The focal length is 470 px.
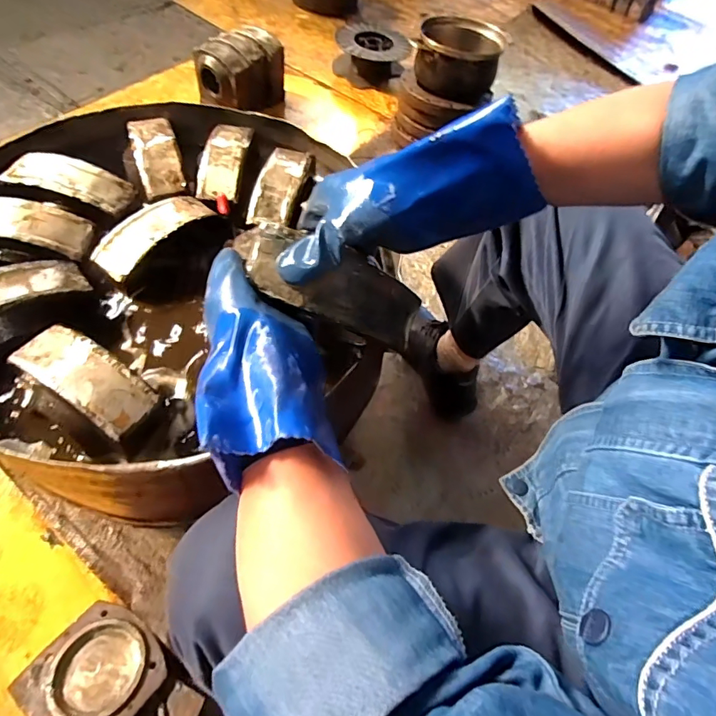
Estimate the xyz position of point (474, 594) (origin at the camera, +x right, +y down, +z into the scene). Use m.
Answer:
(0.081, 0.164, 0.338)

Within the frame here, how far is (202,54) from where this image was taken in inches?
46.35

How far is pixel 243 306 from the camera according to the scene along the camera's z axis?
346 millimetres

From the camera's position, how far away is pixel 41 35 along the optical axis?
145.4cm

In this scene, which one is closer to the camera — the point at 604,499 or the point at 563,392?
the point at 604,499

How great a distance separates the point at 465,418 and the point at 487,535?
50.7cm

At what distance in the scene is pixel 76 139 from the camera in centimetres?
65.0

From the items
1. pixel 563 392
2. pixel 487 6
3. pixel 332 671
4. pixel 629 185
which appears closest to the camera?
pixel 332 671

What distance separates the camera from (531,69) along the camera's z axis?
5.118 feet

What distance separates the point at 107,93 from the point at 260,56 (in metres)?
0.47

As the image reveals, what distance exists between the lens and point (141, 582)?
732 millimetres

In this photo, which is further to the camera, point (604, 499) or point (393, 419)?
point (393, 419)

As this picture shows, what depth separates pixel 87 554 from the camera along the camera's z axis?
2.475 feet

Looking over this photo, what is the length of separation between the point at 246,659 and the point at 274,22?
1.83 metres

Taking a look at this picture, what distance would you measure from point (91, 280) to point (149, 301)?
0.07 metres

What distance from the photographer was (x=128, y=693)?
26.13 inches

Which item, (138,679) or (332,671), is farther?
(138,679)

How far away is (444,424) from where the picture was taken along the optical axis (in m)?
0.90

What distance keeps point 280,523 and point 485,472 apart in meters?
0.66

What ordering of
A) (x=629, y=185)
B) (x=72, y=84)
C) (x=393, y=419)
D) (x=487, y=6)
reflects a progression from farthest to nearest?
(x=487, y=6)
(x=72, y=84)
(x=393, y=419)
(x=629, y=185)

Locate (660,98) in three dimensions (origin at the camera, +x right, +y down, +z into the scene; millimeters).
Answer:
(215, -184, 324)

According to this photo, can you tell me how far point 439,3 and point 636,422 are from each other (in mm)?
1958

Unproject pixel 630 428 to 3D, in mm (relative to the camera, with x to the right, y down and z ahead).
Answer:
(153, 39, 267)
